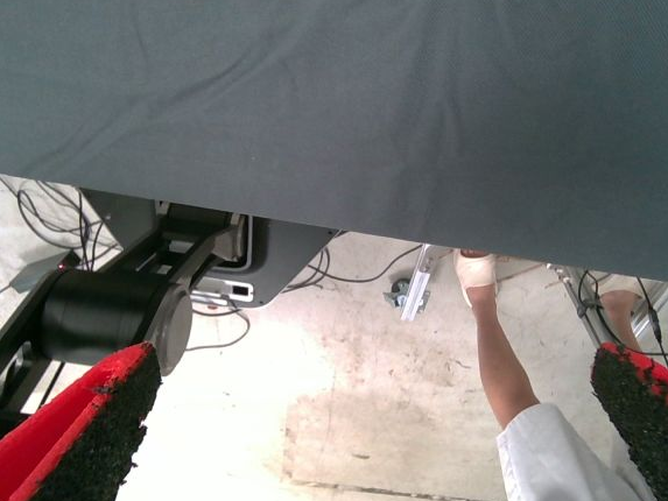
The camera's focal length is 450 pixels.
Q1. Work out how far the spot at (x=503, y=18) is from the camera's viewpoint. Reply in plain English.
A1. From the viewpoint of this photo, the spot at (x=503, y=18) is 20.6 cm away.

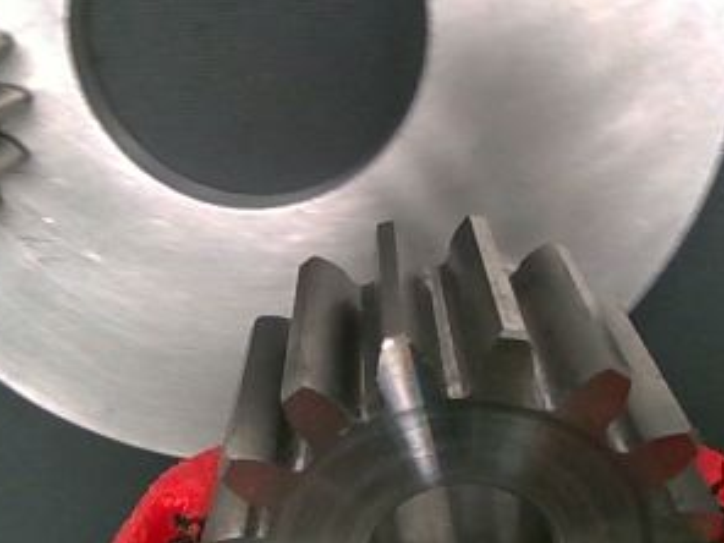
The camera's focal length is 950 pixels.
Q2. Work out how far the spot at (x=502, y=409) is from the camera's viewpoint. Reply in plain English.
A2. From the viewpoint of this photo, the spot at (x=502, y=409) is 7.3 cm away.

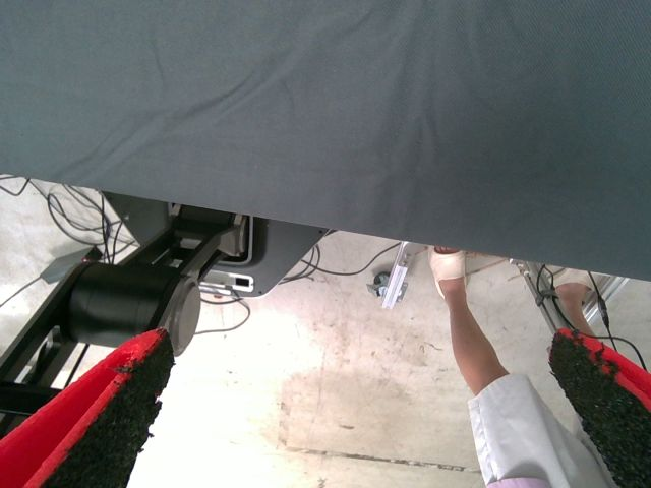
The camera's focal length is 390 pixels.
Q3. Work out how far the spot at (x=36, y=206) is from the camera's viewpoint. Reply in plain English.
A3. From the viewpoint of this photo, the spot at (x=36, y=206) is 122.3 cm away.

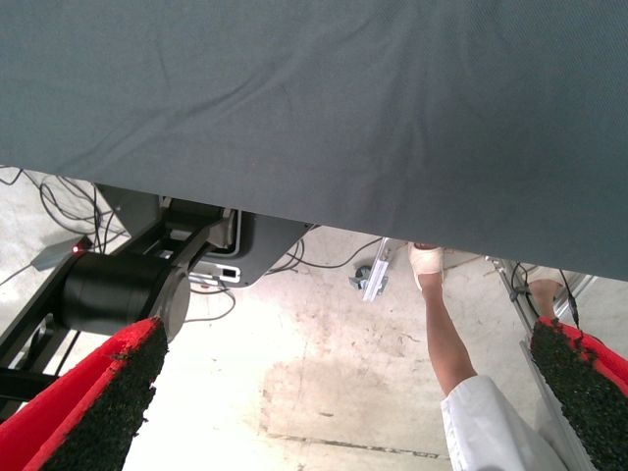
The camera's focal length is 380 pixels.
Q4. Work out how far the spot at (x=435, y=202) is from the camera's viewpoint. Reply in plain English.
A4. From the viewpoint of this photo, the spot at (x=435, y=202) is 26.3 cm away.

